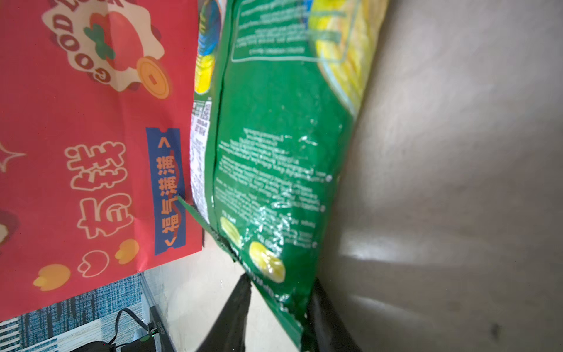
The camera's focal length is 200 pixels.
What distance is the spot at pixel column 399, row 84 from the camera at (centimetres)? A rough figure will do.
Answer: 6 centimetres
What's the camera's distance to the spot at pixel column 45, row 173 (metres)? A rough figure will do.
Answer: 0.12 metres
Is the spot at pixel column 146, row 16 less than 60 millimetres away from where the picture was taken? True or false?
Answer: false
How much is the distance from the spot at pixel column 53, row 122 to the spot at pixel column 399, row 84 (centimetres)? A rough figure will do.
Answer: 18 centimetres
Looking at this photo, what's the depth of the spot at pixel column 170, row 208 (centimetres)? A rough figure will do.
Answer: 17 centimetres
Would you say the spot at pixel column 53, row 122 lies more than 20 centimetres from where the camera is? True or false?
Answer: false
